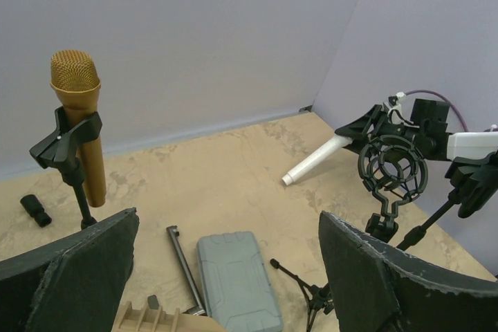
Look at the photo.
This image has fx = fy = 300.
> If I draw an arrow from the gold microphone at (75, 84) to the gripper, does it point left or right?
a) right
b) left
a) right
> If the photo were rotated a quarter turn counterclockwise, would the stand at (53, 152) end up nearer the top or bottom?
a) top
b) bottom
b) bottom
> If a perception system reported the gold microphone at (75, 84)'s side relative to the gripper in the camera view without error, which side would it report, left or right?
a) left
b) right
a) left
